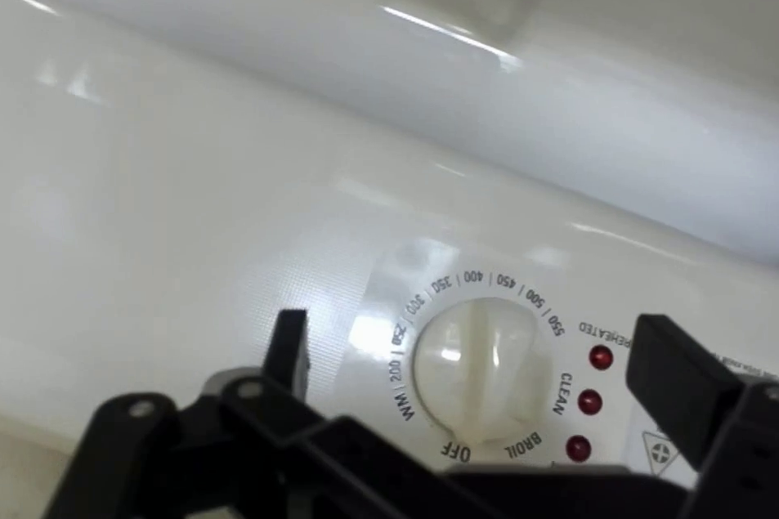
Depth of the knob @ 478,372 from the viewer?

214 mm.

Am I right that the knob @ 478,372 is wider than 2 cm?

Yep.

